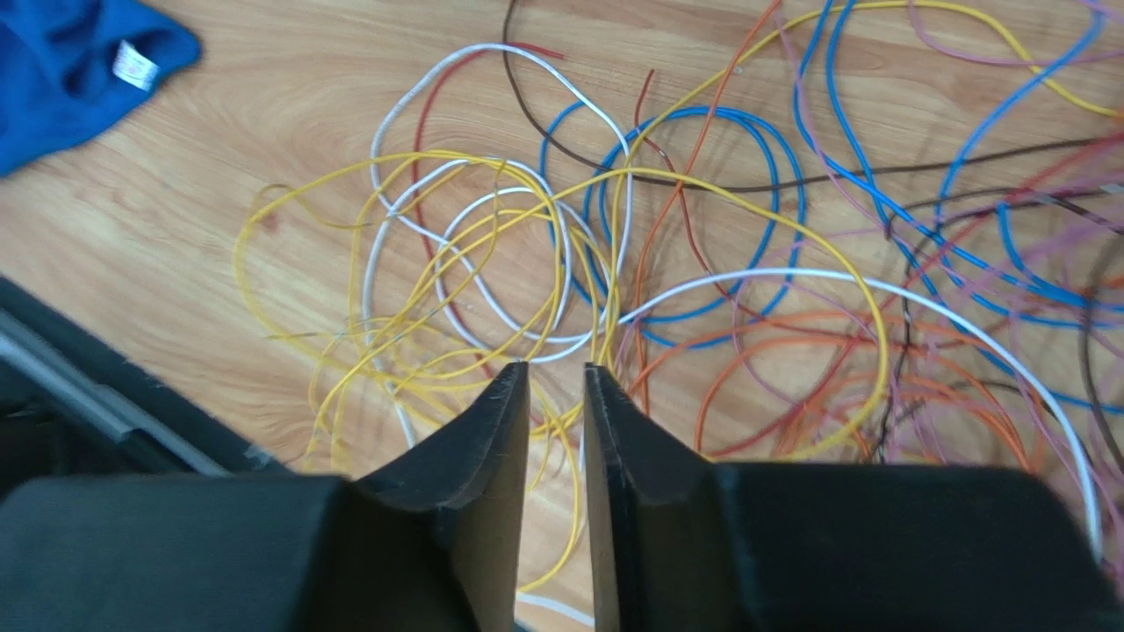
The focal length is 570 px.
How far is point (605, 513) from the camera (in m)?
0.080
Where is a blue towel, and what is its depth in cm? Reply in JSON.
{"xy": [68, 97], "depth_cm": 36.2}
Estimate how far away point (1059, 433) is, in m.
0.180
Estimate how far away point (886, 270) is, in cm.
20.3
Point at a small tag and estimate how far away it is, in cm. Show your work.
Pixel: (134, 68)
Edges: (116, 56), (154, 76)
Span in the image = sqrt((154 - 116)^2 + (76 - 56)^2) = 43 px
Actual span: about 2.5 cm
Depth = focal length * actual span / span in the image = 570 * 2.5 / 43 = 33.1 cm
